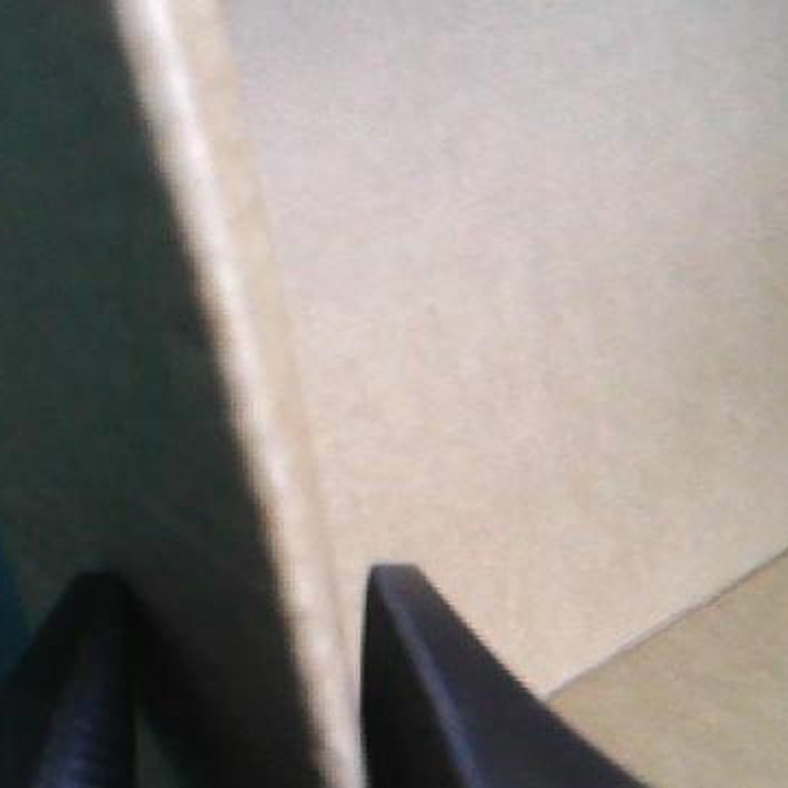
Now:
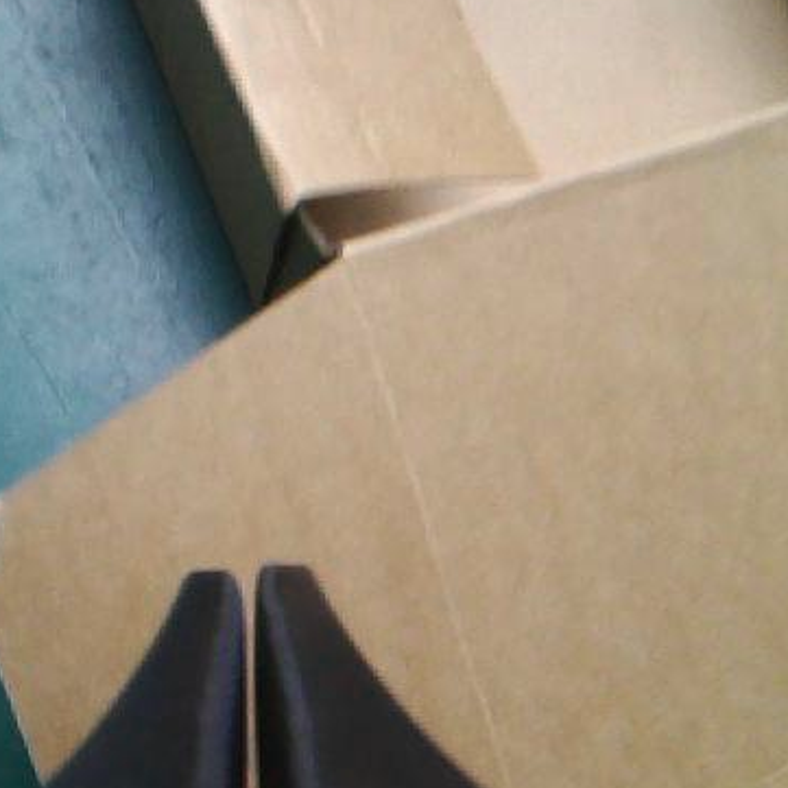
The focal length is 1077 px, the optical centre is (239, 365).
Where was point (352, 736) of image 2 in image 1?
on the gripper
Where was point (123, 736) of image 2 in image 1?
on the gripper
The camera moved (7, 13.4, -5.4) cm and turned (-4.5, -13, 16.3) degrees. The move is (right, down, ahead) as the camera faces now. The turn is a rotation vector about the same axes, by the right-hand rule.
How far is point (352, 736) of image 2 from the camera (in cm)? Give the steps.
In image 1: it moves with the camera, so can't triangulate
Depth by eye ≈ 8.2 cm
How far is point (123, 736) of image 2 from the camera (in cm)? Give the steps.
In image 1: it moves with the camera, so can't triangulate
Depth by eye ≈ 8.3 cm
